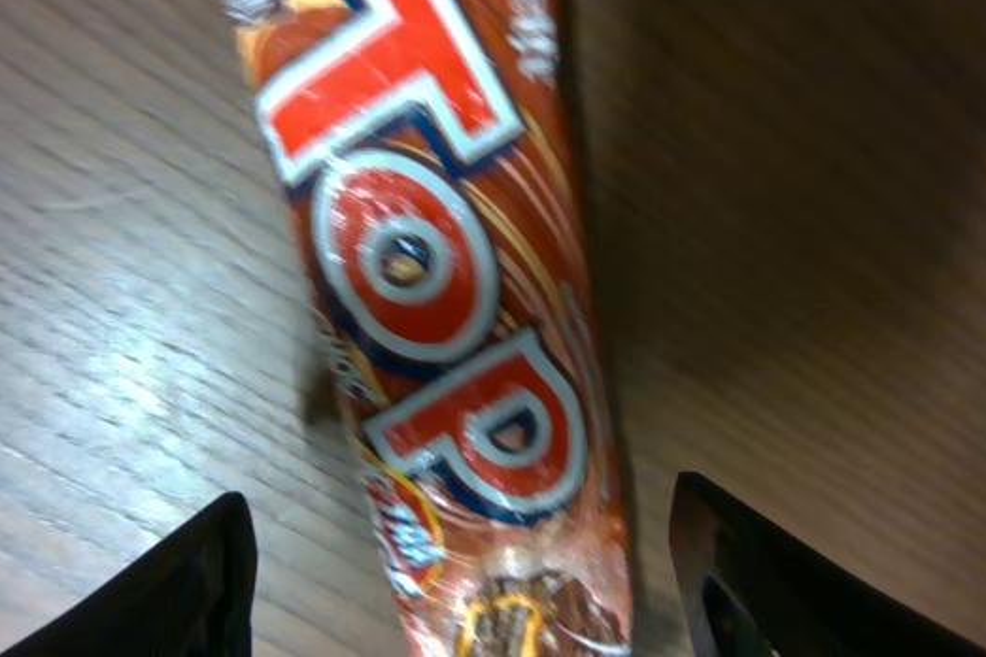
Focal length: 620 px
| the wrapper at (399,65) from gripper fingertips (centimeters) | 7 |
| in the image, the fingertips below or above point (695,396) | below |
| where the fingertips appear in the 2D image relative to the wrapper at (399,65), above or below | below |
